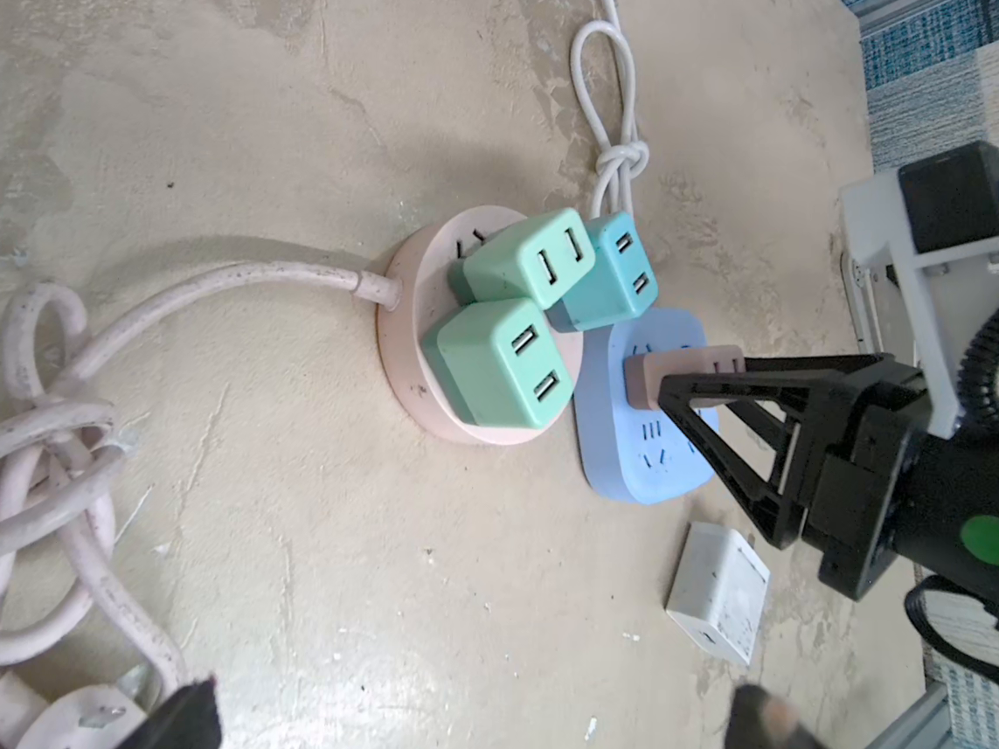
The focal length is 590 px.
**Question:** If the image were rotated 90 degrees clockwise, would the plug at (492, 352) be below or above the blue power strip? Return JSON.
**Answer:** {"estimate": "above"}

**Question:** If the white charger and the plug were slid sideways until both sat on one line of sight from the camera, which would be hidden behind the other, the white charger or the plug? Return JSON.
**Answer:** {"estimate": "the white charger"}

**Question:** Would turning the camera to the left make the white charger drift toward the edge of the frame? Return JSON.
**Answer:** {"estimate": "yes"}

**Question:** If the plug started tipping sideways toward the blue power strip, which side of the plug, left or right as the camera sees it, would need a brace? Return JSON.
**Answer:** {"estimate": "right"}

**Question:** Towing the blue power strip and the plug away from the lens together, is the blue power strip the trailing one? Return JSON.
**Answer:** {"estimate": "no"}

